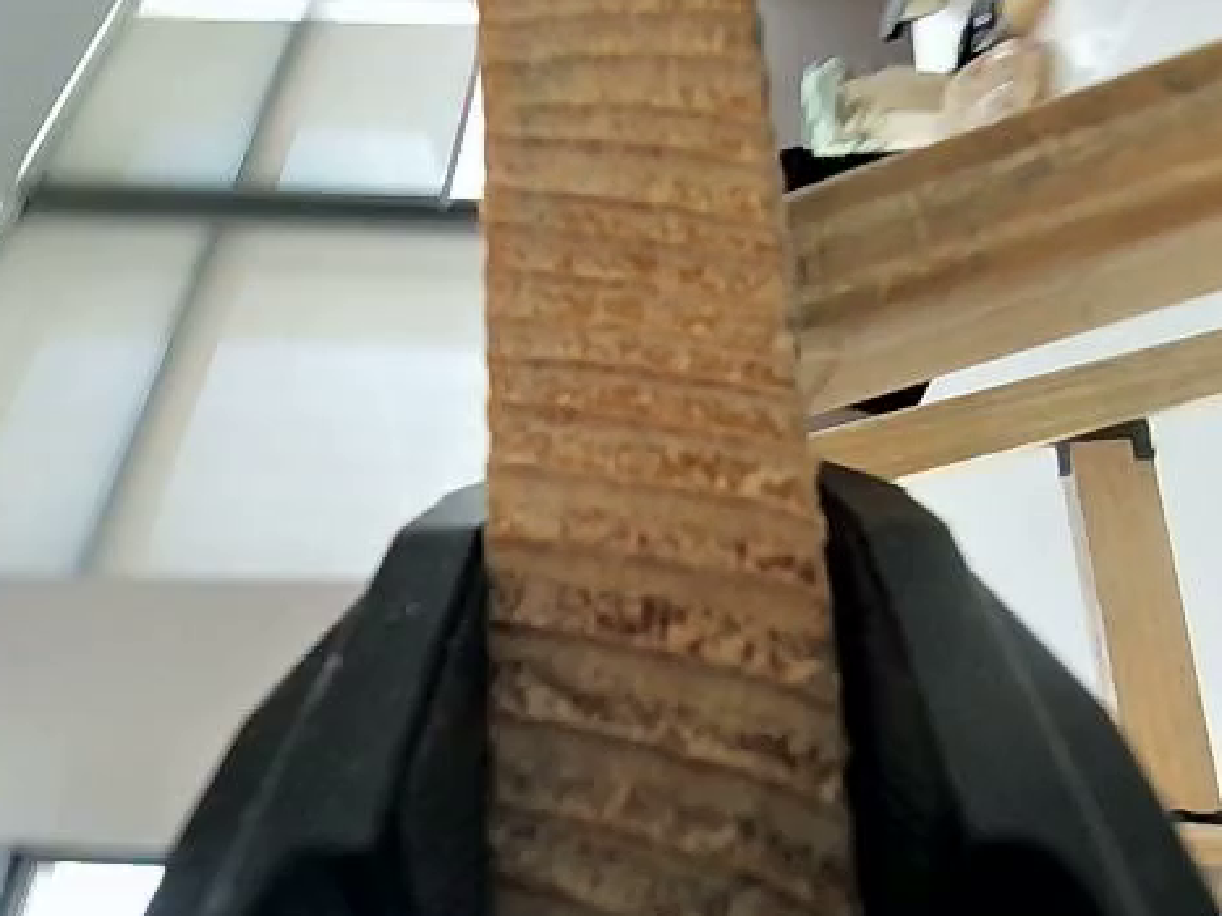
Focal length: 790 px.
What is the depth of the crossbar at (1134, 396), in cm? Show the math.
Real size ≈ 1.5 cm
Edge pixels: (1124, 354), (1141, 420)
Size in pixels = √((1141 − 1124)² + (420 − 354)²) = 68 px
Depth = focal length × real size ÷ size in pixels = 790 × 1.5 ÷ 68 = 17.4 cm
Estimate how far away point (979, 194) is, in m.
0.094
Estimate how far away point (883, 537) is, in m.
0.072
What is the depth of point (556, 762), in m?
0.068
